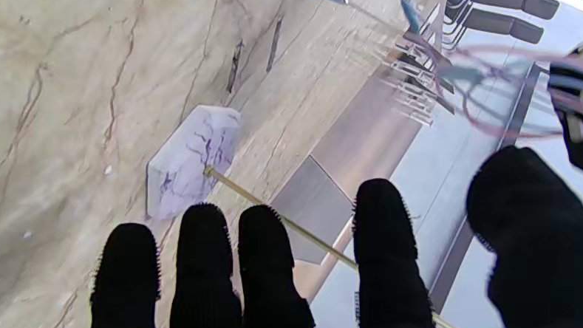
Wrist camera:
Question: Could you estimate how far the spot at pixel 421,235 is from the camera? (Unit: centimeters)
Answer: The spot at pixel 421,235 sits about 68.7 centimeters away.

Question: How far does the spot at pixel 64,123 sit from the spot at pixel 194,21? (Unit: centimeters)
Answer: roughly 8.8 centimeters

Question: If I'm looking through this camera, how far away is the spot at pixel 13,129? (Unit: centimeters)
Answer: The spot at pixel 13,129 sits about 16.0 centimeters away.

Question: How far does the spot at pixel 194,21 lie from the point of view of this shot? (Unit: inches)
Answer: It's roughly 8.8 inches from the lens.

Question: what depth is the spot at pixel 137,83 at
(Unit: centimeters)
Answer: It's 21.0 centimeters away.

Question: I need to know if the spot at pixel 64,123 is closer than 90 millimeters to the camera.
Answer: No

